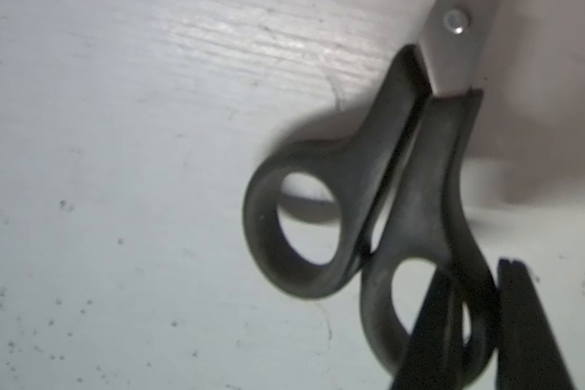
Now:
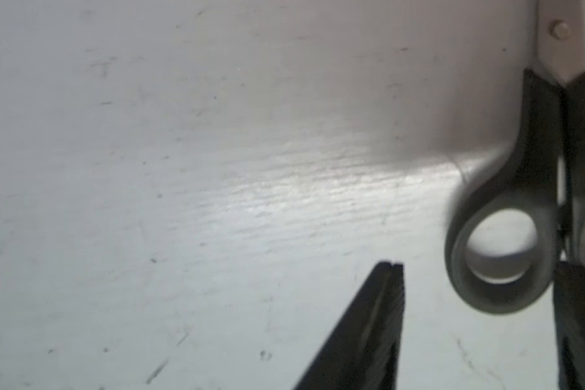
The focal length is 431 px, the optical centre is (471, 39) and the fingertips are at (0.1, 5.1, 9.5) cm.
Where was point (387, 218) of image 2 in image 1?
[235, 114]
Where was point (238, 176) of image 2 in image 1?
[54, 0]
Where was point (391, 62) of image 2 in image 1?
out of view
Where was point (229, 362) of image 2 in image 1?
[21, 198]
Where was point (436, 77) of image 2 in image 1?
out of view
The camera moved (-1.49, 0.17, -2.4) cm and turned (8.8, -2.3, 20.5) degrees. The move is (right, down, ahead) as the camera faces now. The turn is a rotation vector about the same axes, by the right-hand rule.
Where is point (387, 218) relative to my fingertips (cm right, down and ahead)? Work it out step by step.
In image 1: (235, 114)
Lens distortion: small
Without the rotation = (235, 114) rotated by (-8.8, 2.3, -20.5) degrees = (299, 260)
Parallax in x = 299 - 387 = -88 px
Pixels from centre = 299 - 471 = -172 px
Depth = (focal length * move right - pixels from centre * move ahead) / parallax = (431 * (-1.49) - (-172) * (-2.4)) / (-88) = (-642.19 - 412.8) / (-88) = -1054.99 / (-88) = 12.0 cm
Right of the camera ~ -2.3 cm
Down from the camera ~ 4.7 cm
From the fingertips = (right, down, depth) - fingertips = (-2.3, 4.7, 12.0) - (0.1, 5.1, 9.5) = (-2.4, -0.4, 2.5) cm
Would the fingertips close on that exact spot? no
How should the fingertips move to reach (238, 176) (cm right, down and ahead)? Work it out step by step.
In image 1: (54, 0)
Lens distortion: small
Without the rotation = (54, 0) rotated by (-8.8, 2.3, -20.5) degrees = (101, 209)
Parallax in x = 101 - 238 = -137 px
Pixels from centre = 101 - 471 = -370 px
Depth = (focal length * move right - pixels from centre * move ahead) / parallax = (431 * (-1.49) - (-370) * (-2.4)) / (-137) = (-642.19 - 888) / (-137) = -1530.19 / (-137) = 11.2 cm
Right of the camera ~ -6.1 cm
Down from the camera ~ 3.3 cm
From the fingertips = (right, down, depth) - fingertips = (-6.1, 3.3, 11.2) - (0.1, 5.1, 9.5) = (-6.2, -1.8, 1.7) cm
Would the fingertips close on that exact spot? no
